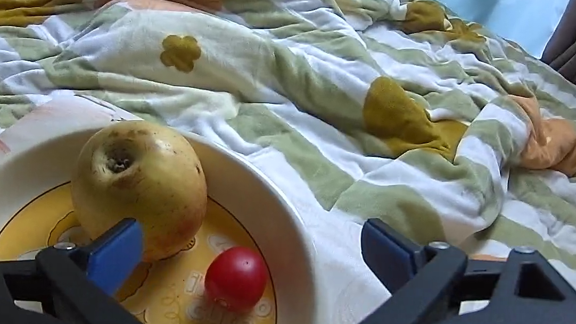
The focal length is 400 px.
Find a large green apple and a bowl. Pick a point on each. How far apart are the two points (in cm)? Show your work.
Large green apple: at (136, 169), depth ~ 16.8 cm
Bowl: at (14, 210), depth ~ 19.8 cm
Difference across the image ~ 9.1 cm
Depth difference = 19.8 - 16.8 = 3.0 cm
Total distance = sqrt(difference across the image**2 + depth difference**2) = sqrt(9.1**2 + 3.0**2) = 9.6 cm
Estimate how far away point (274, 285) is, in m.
0.194
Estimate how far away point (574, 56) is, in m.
0.903
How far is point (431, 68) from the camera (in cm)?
75.5
